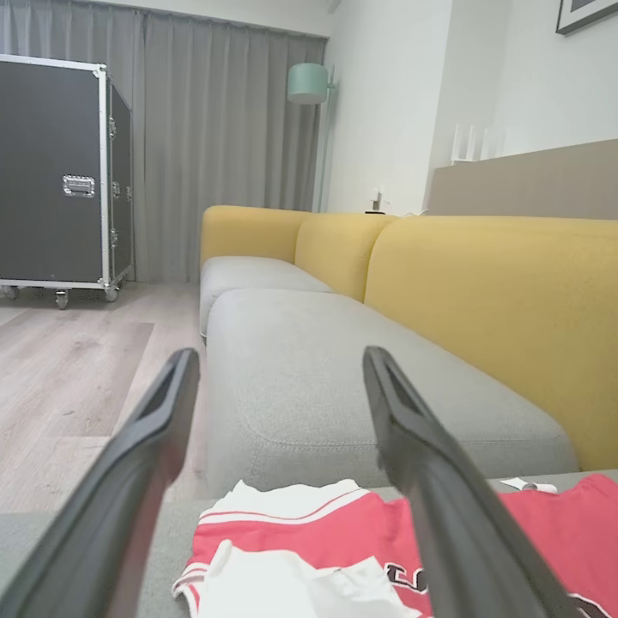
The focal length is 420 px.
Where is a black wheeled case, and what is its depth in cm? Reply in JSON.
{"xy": [39, 172], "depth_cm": 216.5}
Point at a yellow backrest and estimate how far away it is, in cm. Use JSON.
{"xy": [587, 326], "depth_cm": 70.2}
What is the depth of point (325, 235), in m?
2.123
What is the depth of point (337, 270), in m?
1.891
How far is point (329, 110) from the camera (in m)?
3.216
